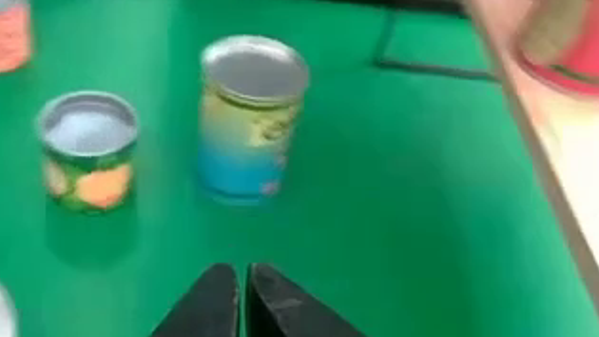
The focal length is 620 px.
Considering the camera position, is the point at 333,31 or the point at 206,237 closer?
the point at 206,237

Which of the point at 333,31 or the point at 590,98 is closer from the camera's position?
the point at 590,98

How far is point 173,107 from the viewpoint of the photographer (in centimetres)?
50.5

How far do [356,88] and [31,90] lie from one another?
283 millimetres

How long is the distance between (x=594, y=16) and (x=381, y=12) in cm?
36.9

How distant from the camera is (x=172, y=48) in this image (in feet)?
1.847

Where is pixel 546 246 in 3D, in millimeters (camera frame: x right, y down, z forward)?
(175, 57, 480)

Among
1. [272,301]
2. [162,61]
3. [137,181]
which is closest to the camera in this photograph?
[272,301]

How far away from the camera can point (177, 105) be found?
50.7cm

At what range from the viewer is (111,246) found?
0.394 metres

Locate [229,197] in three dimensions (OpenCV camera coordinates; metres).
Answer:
(-0.051, 0.020, 0.438)

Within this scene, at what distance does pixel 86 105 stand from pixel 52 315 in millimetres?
141

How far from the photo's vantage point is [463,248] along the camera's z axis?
46.1 cm

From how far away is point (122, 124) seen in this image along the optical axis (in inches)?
15.72

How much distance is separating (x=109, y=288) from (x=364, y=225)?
18.7 centimetres

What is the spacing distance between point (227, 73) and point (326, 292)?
15.4 centimetres

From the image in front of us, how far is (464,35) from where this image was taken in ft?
2.206

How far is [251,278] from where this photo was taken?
98 mm

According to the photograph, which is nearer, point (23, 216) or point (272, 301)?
point (272, 301)

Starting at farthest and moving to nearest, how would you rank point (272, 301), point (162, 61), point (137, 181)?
point (162, 61) → point (137, 181) → point (272, 301)

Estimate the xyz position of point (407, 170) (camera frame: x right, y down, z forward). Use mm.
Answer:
(82, 2, 509)

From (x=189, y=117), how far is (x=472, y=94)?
26.7 centimetres

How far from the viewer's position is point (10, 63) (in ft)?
1.614
